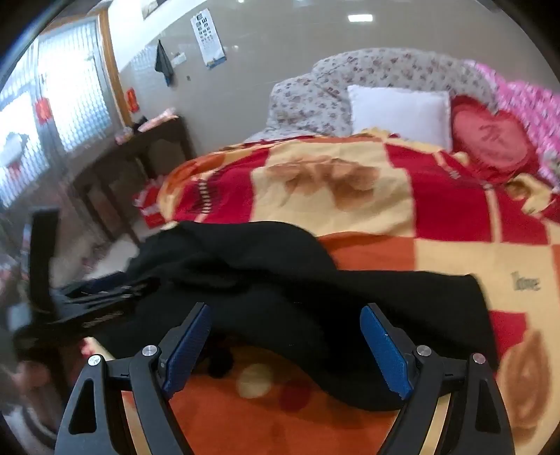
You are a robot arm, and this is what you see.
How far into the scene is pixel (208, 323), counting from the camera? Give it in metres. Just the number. 0.105
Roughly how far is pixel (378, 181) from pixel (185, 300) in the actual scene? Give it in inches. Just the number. 11.5
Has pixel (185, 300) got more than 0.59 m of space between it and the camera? no
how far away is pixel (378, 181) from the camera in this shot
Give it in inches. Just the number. 10.4
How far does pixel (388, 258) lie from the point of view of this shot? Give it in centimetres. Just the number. 23.6
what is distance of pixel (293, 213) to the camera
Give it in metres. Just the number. 0.323
